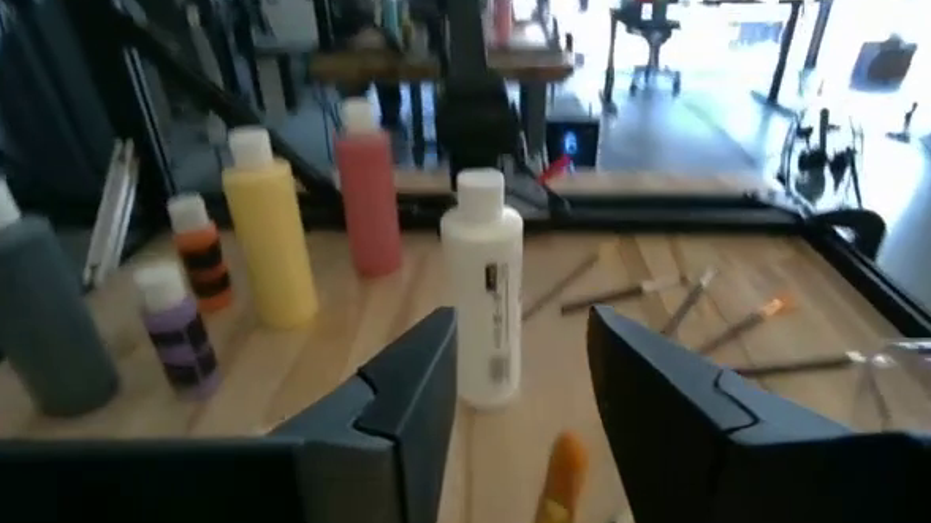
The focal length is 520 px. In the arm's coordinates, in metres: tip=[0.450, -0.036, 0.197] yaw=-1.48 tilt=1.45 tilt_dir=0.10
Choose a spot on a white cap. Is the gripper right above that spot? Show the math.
White cap: pixel (250, 137)
Going straight down, the gripper lands: below the picture
Error right in the picture ≈ -0.184 m
Error up in the picture ≈ 0.279 m
Picture right, in the arm's axes = (cos(yaw), sin(yaw)) = (cos(-1.48), sin(-1.48)) = (0.091, -0.996)
Picture up, in the arm's axes = (-sin(yaw), cos(yaw)) = (0.996, 0.091)
Move = error right × picture right + error up × picture up = -0.184 × (0.091, -0.996) + 0.279 × (0.996, 0.091) = (0.261, 0.209) m
Target = tip + move = (0.450, -0.036) + (0.261, 0.209) = (0.711, 0.173) m
Length of the move = √(0.261² + 0.209²) = 0.334 m
Lined up (within 0.02 m)? 0.334 ≥ 0.02, so no
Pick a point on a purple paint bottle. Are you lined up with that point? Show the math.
Purple paint bottle: pixel (173, 319)
Going straight down, the gripper lands: below the picture
Error right in the picture ≈ -0.220 m
Error up in the picture ≈ 0.184 m
Picture right, in the arm's axes = (cos(yaw), sin(yaw)) = (cos(-1.48), sin(-1.48)) = (0.091, -0.996)
Picture up, in the arm's axes = (-sin(yaw), cos(yaw)) = (0.996, 0.091)
Move = error right × picture right + error up × picture up = -0.220 × (0.091, -0.996) + 0.184 × (0.996, 0.091) = (0.163, 0.236) m
Target = tip + move = (0.450, -0.036) + (0.163, 0.236) = (0.613, 0.200) m
Length of the move = √(0.163² + 0.236²) = 0.287 m
Lined up (within 0.02 m)? 0.287 ≥ 0.02, so no
